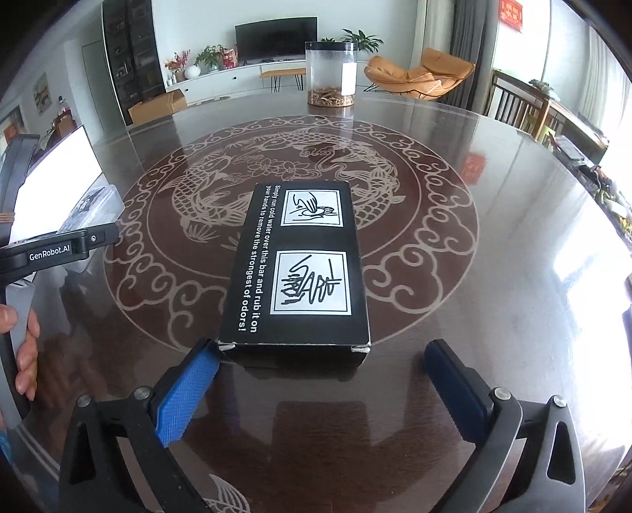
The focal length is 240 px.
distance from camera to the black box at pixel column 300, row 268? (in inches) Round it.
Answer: Depth: 4in.
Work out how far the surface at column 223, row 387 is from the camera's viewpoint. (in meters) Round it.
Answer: Approximately 0.09m.
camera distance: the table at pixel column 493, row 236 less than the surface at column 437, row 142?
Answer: Yes
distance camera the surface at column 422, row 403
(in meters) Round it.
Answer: Its depth is about 0.08m.
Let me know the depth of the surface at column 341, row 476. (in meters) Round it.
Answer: I'd estimate 0.07m.
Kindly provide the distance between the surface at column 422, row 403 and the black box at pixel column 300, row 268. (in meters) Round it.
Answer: Roughly 0.08m.
